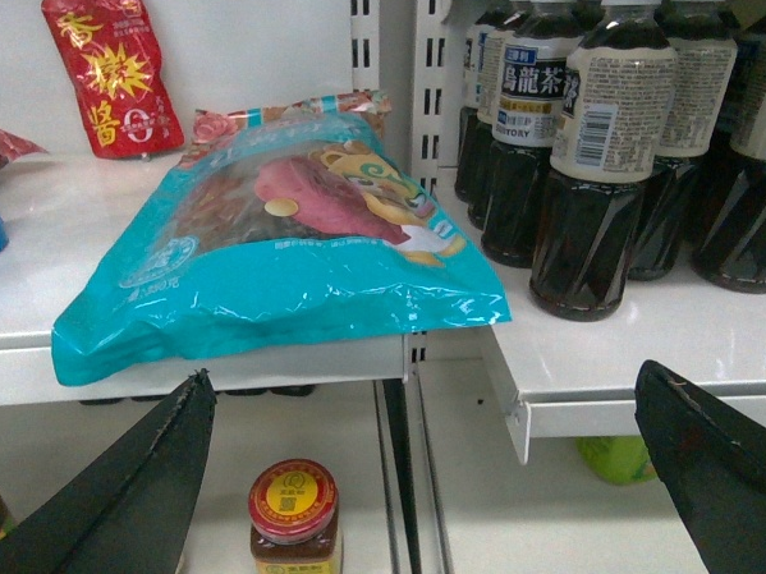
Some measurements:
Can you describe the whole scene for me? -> White shelves fill the view, with a big shiny teal bag lying at the edge of the upper left one and a red pouch leaning against the back wall. Dark bottles with pale labels are grouped on the upper right shelf. Below, a jar of dark contents stands on the left and something green is partly hidden on the right.
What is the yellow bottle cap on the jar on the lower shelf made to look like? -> The jar's lid is mostly red, with a yellow printed circle in the middle, and it isn't a bottle cap.
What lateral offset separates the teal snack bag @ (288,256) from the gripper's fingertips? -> 5.0 cm left
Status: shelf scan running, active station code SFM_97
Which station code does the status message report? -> The active station code is SFM_97.
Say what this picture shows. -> It shows store-style shelves holding packaged food and bottled drinks, with two dark gripper fingers reaching in from the lower corners.
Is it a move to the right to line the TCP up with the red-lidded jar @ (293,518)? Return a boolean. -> false
